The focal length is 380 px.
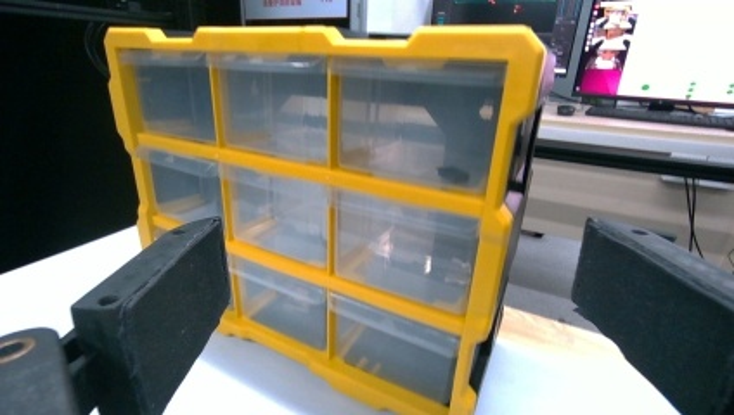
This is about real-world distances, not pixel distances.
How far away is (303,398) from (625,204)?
1326mm

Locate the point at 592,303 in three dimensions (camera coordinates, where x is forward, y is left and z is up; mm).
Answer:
(90, -55, -23)

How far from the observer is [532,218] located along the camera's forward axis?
4.700 ft

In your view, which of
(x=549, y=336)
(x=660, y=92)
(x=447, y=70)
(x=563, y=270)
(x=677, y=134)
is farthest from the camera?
(x=563, y=270)

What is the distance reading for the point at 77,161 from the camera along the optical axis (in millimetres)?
1297

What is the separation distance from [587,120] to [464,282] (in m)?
1.28

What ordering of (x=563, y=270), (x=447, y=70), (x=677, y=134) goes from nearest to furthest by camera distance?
(x=447, y=70) → (x=677, y=134) → (x=563, y=270)

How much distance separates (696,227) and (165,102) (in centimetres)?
147.9

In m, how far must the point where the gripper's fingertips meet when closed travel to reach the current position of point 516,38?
0.14

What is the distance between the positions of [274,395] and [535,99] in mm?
328

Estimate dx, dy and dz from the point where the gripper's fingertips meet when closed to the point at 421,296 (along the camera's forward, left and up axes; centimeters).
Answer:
(17.6, -3.4, -6.2)

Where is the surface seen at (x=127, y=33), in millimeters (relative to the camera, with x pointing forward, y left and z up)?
(342, 219, 159)

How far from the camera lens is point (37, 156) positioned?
3.921ft

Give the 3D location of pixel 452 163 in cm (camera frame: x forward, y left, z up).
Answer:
(24.7, -5.7, 2.9)

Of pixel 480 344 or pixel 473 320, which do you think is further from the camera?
pixel 480 344

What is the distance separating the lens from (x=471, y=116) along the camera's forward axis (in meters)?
0.23

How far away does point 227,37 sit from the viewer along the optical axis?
29.2cm

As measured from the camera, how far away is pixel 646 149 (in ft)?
3.80

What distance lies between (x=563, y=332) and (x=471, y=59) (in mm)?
401

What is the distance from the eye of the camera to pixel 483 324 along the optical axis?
26.0 centimetres

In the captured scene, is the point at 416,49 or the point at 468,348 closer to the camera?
the point at 416,49

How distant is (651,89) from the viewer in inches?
55.05

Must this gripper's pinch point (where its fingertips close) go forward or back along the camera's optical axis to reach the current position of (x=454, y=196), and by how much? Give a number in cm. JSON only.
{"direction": "forward", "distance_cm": 13.4}

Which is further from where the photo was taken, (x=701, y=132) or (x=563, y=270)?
(x=563, y=270)

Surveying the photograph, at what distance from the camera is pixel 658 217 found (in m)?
1.23

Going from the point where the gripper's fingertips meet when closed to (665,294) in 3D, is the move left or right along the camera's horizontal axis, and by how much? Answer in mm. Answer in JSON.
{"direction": "right", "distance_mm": 48}

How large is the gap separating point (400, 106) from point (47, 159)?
1444 millimetres
